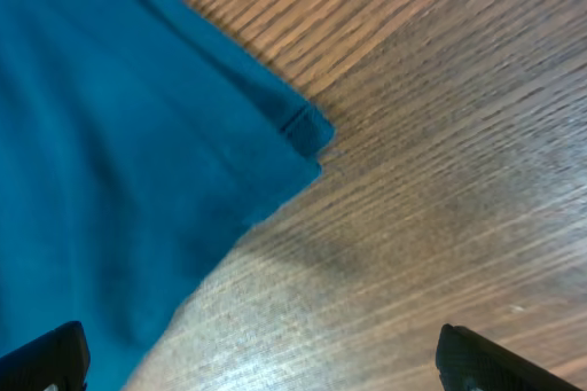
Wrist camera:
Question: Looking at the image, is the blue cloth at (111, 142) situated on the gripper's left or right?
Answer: left

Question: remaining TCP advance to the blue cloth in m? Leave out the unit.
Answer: 0.050

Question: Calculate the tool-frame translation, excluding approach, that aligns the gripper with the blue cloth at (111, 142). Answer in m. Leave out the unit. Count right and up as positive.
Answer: [-0.053, 0.039]

